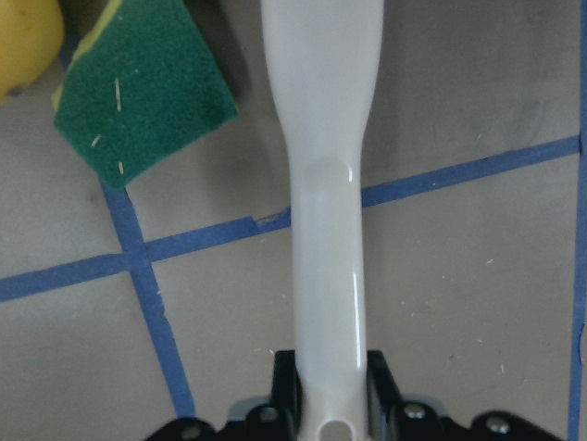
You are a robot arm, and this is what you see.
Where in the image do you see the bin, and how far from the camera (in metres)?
I'd need a view that shows the bin, and this one doesn't.
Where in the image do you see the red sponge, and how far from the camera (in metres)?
I don't see the red sponge anywhere in the frame.
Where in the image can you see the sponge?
(x=137, y=91)
